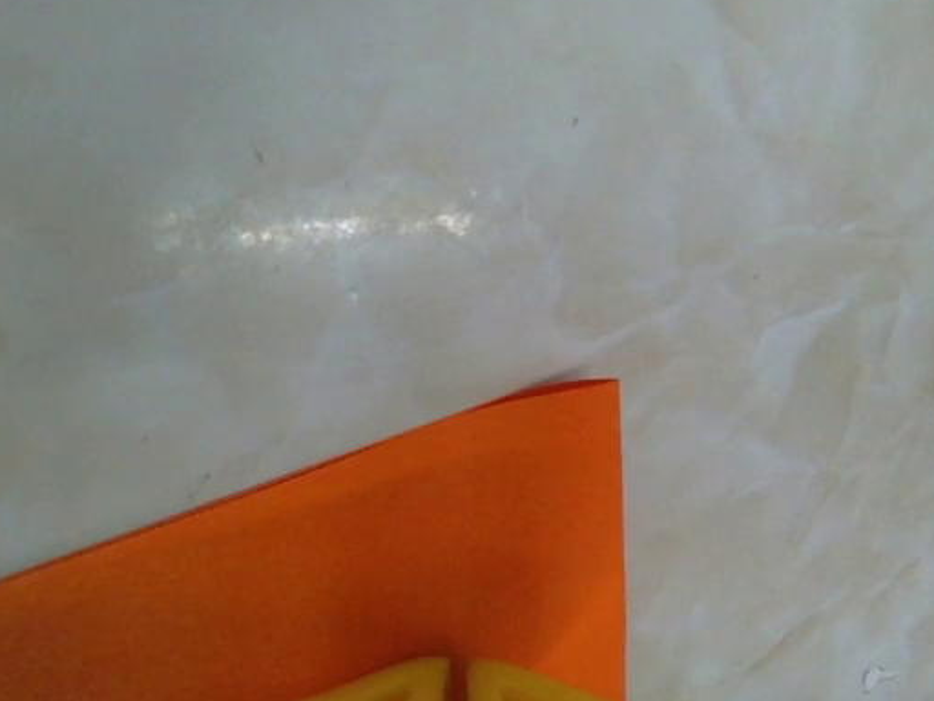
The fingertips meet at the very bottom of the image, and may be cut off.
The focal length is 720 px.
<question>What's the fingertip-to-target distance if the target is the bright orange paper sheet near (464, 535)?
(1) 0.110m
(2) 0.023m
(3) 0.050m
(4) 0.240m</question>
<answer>2</answer>
